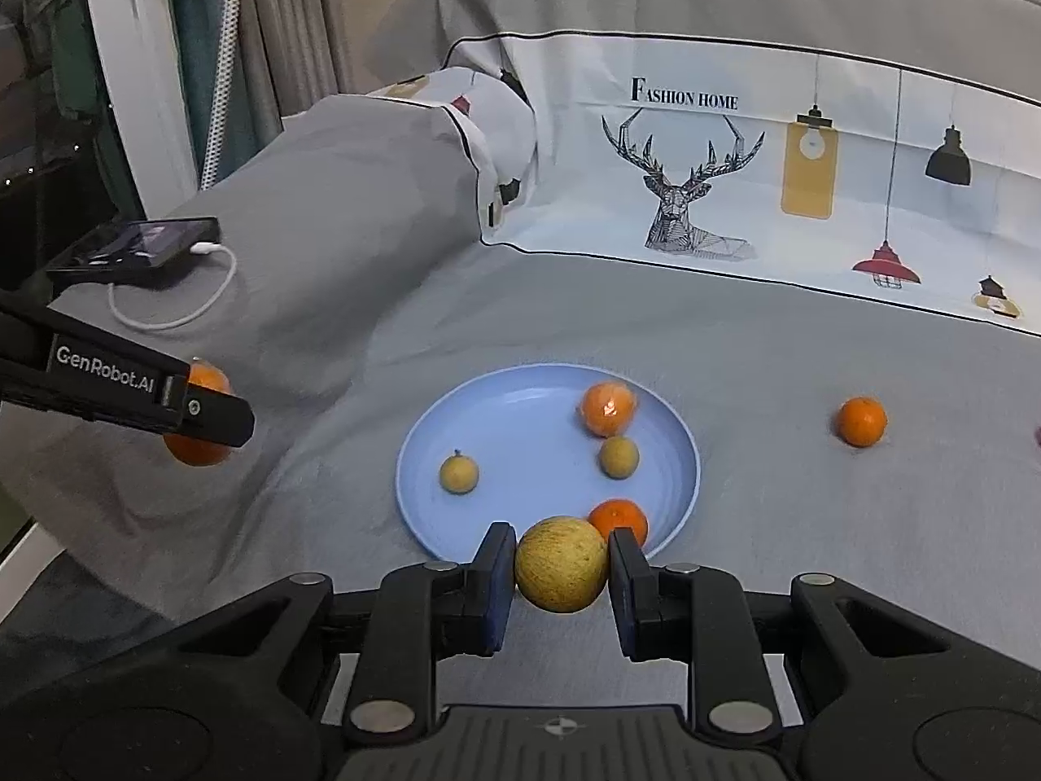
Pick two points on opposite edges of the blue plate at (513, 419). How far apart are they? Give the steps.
Real span: about 20.1 cm
Opposite edges: (397, 465), (698, 457)
Span in pixels = sqrt((698 - 397)^2 + (465 - 457)^2) = 301 px
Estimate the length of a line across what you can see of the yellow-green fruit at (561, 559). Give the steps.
Real span: about 2.1 cm
Opposite edges: (561, 516), (561, 612)
Span in pixels = 612 - 516 = 96 px
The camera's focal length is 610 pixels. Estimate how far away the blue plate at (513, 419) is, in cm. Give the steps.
Depth = focal length * real span / span in pixels = 610 * 20.1 / 301 = 40.7 cm
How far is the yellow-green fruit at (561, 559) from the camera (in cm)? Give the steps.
Depth = focal length * real span / span in pixels = 610 * 2.1 / 96 = 13.3 cm
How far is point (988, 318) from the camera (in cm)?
52.9
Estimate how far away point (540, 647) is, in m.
0.319
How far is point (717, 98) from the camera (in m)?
0.631
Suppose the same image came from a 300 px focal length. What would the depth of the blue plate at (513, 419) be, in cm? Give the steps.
Depth = focal length * real span / span in pixels = 300 * 20.1 / 301 = 20.0 cm
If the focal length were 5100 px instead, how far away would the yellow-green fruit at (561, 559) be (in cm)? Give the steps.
Depth = focal length * real span / span in pixels = 5100 * 2.1 / 96 = 111.6 cm
